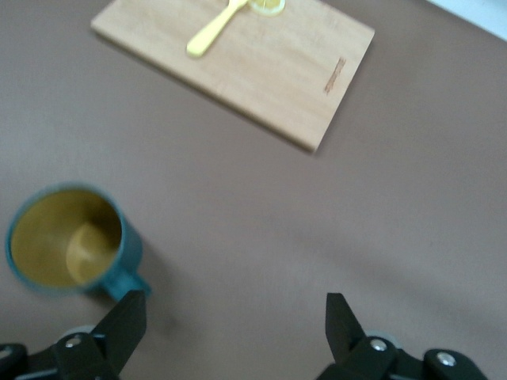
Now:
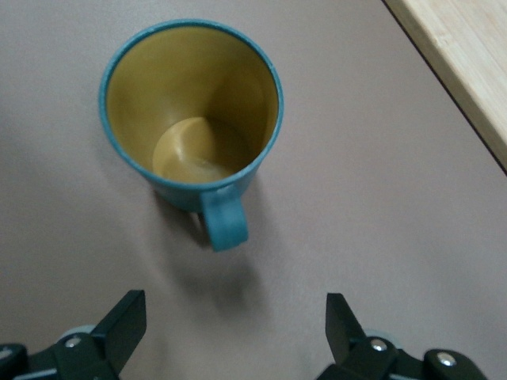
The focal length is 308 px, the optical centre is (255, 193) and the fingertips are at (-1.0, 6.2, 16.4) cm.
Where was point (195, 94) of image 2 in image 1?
[71, 217]
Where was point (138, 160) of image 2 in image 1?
[56, 281]
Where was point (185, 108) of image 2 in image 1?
[70, 227]
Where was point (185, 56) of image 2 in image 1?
[50, 208]
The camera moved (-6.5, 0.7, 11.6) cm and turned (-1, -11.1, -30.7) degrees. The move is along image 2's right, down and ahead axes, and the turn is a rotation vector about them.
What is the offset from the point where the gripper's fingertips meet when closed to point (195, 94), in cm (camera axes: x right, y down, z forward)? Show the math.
Same point in image 1: (71, 217)
Lens distortion: small
Without the rotation = (71, 217) rotated by (1, 11.1, 30.7) degrees = (155, 136)
Disparity in y = 136 − 94 = 42 px
Pixels from centre = 136 − 193 = -57 px
Depth = (focal length × move down − pixels from centre × move ahead) / disparity = (308 × 0.7 − (-57) × 11.6) / 42 = (215.6 − (-661.2)) / 42 = 876.8 / 42 = 20.9 cm
Right of the camera = (x − centre x) × depth / focal length = (195 − 255) × 20.9 / 308 = -4.1 cm
Down from the camera = (y − centre y) × depth / focal length = (94 − 193) × 20.9 / 308 = -6.7 cm
From the fingertips = (right, down, depth) − fingertips = (-4.1, -6.7, 20.9) − (-1.0, 6.2, 16.4) = (-3.1, -12.9, 4.5) cm
Between the fingers? no
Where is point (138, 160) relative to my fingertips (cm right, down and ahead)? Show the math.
Same point in image 1: (56, 281)
Lens distortion: small, but the point shifts too little to triangulate reliably
Depth ≈ 16.8 cm
Right of the camera = (x − centre x) × depth / focal length = (138 − 255) × 16.8 / 308 = -6.4 cm
Down from the camera = (y − centre y) × depth / focal length = (160 − 193) × 16.8 / 308 = -1.8 cm
From the fingertips = (right, down, depth) − fingertips = (-6.4, -1.8, 16.8) − (-1.0, 6.2, 16.4) = (-5.4, -8.0, 0.4) cm
Between the fingers? no
